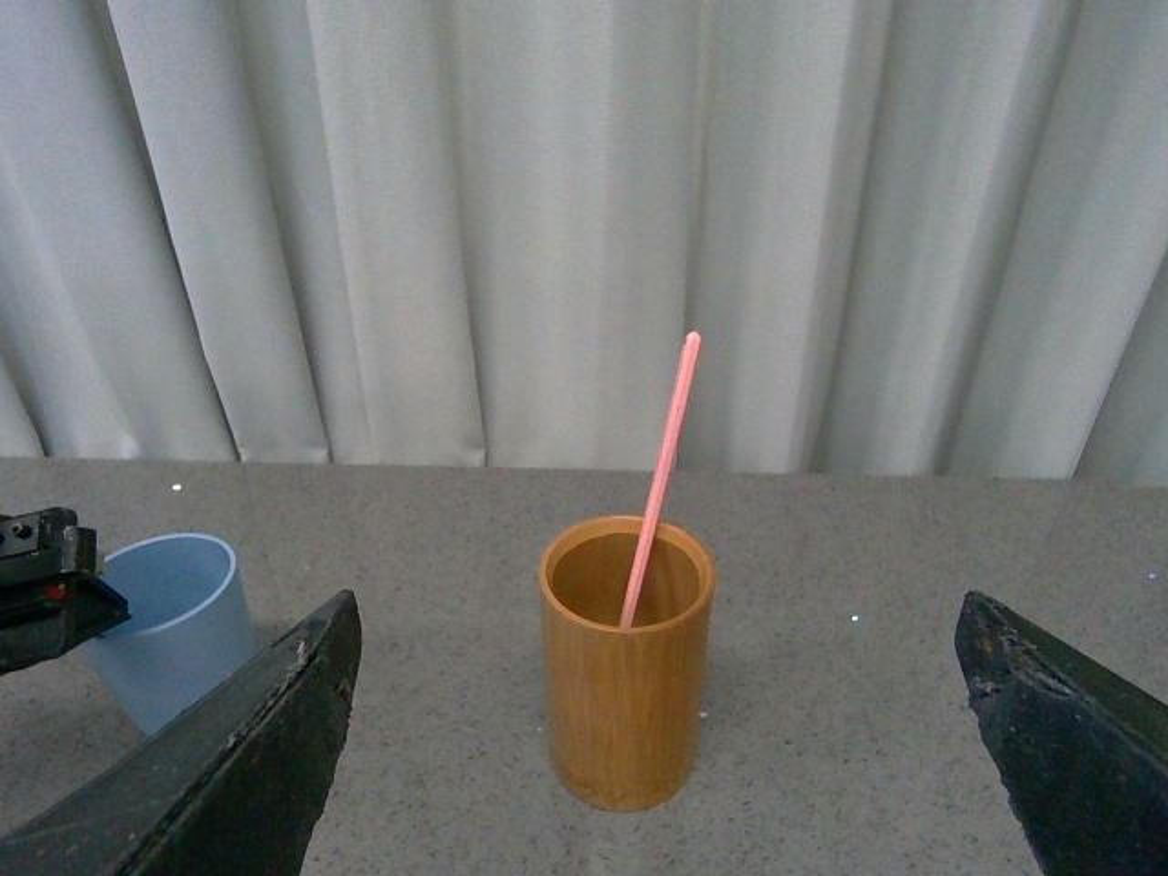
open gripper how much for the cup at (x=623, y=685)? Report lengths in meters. 0.073
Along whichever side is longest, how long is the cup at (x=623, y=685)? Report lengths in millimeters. 147
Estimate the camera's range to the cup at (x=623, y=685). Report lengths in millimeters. 322
